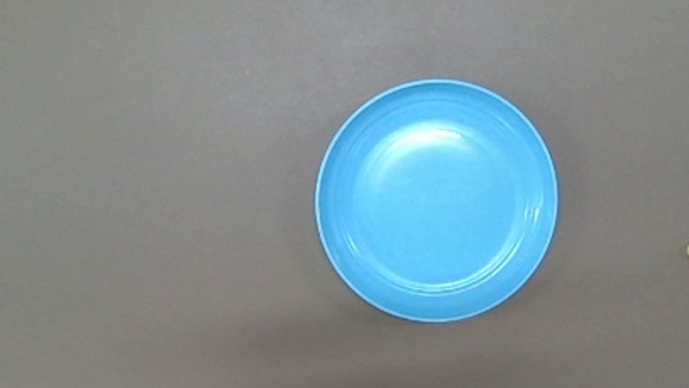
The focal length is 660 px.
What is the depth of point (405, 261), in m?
0.562
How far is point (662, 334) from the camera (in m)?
0.577
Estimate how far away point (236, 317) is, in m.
0.577
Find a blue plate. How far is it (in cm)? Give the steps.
Pixel: (437, 195)
Edge pixels: (315, 200), (556, 200)
Span in the image = 556 - 315 = 241 px
True span ~ 19.7 cm
Depth = focal length * true span / span in the image = 660 * 19.7 / 241 = 54.0 cm
